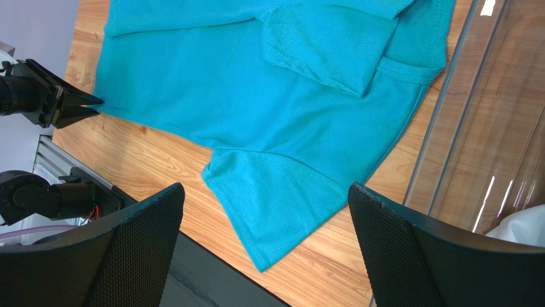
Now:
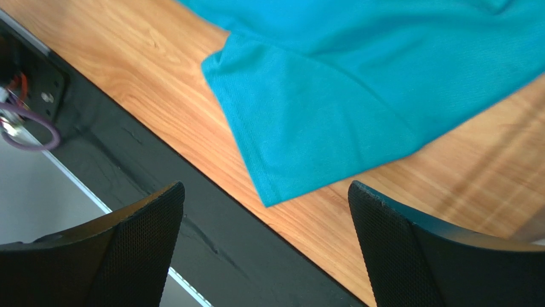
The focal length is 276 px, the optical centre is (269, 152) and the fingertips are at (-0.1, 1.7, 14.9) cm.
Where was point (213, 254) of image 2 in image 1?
out of view
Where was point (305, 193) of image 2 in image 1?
[285, 254]
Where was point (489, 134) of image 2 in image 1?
[393, 175]
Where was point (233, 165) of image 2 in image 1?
[232, 242]
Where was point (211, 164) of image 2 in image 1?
[218, 245]
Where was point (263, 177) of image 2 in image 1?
[254, 247]
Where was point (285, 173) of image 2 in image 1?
[268, 240]
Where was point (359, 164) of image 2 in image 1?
[315, 220]
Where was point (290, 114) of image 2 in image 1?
[262, 194]
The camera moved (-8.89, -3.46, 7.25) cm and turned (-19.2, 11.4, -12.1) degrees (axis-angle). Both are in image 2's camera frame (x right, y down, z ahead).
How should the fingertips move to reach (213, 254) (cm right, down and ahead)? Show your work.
Match in image 1: out of view, so can't triangulate
Depth ≈ 28.7 cm
Right of the camera = (x - centre x) · depth / focal length = (213 - 269) · 28.7 / 276 = -5.8 cm
Down from the camera = (y - centre y) · depth / focal length = (254 - 152) · 28.7 / 276 = 10.6 cm
Offset = (right, down, depth) - fingertips = (-5.8, 10.6, 28.7) - (-0.1, 1.7, 14.9) = (-5.7, 8.9, 13.8) cm
Would closing now pinch that exact spot? no
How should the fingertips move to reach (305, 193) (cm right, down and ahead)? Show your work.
Match in image 1: (285, 254)
Lens distortion: small
Corrected for the turn = (285, 254) rotated by (19.2, -11.4, 12.1) degrees = (219, 154)
Parallax in x = 219 - 305 = -86 px
Pixels from centre = 219 - 269 = -50 px
Depth = (focal length · move right - pixels from centre · move ahead) / parallax = (276 · (-8.89) - (-50) · 7.25) / (-86) = (-2453.64 - (-362.5)) / (-86) = -2091.14 / (-86) = 24.3 cm
Right of the camera = (x - centre x) · depth / focal length = (305 - 269) · 24.3 / 276 = 3.2 cm
Down from the camera = (y - centre y) · depth / focal length = (193 - 152) · 24.3 / 276 = 3.6 cm
Offset = (right, down, depth) - fingertips = (3.2, 3.6, 24.3) - (-0.1, 1.7, 14.9) = (3.3, 1.9, 9.4) cm
Would closing now pinch that exact spot? no
